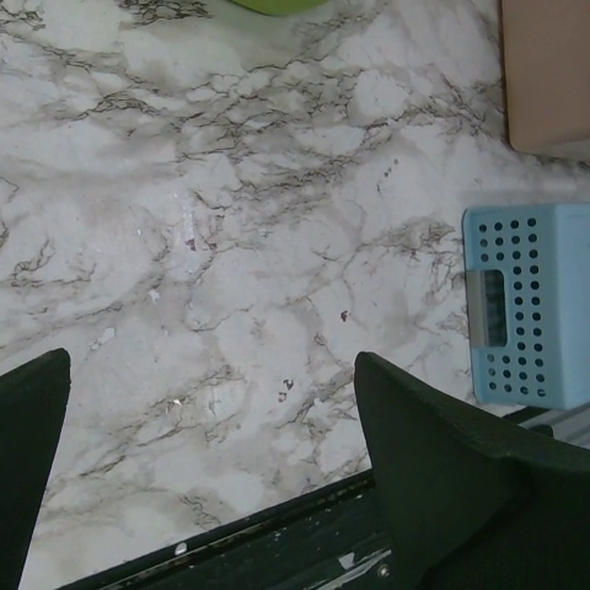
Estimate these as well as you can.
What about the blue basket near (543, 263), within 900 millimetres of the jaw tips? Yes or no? yes
